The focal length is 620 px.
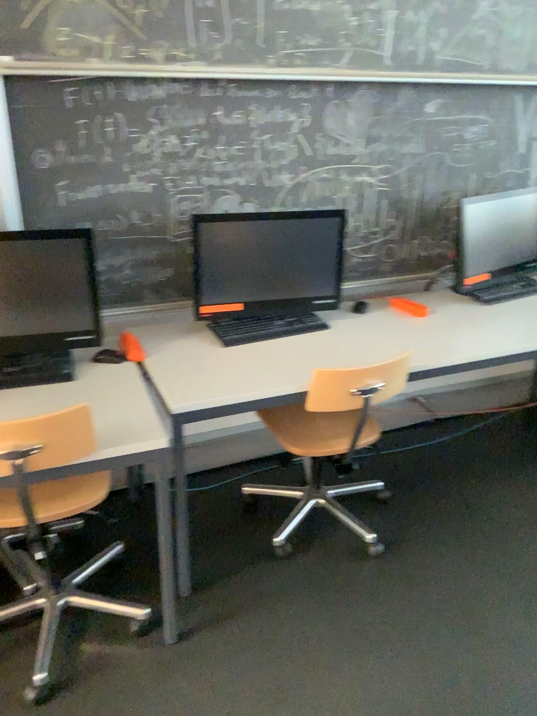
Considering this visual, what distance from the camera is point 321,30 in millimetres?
2222

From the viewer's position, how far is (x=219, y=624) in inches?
78.1

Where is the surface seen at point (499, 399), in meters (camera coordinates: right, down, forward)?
(1.25, 0.22, 3.34)

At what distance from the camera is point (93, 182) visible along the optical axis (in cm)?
223

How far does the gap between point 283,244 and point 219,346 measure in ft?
1.49

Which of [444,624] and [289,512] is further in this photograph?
[289,512]

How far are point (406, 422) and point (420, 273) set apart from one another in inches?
31.1

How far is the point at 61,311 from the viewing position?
77.6 inches

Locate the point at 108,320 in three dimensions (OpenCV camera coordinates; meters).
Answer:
(-0.62, -0.15, 2.39)

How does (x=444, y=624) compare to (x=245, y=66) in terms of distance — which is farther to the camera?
(x=245, y=66)

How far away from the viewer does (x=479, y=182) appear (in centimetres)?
286

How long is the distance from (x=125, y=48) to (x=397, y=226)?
1369 mm

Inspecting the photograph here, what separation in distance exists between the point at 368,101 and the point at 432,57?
29 centimetres

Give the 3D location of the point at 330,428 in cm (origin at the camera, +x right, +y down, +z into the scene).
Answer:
(22, 25, 222)

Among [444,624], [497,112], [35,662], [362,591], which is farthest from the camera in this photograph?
[497,112]

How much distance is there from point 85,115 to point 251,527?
1.63 meters

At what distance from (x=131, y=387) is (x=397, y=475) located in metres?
1.40

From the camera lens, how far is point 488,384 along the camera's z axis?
340 centimetres

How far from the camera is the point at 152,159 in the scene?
89.6 inches

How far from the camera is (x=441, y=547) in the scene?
2330 millimetres

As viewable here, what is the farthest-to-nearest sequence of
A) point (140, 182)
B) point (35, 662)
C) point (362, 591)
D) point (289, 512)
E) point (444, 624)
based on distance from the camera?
point (289, 512) > point (140, 182) > point (362, 591) > point (444, 624) > point (35, 662)

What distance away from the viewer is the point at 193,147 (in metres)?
2.31

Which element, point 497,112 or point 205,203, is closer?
point 205,203
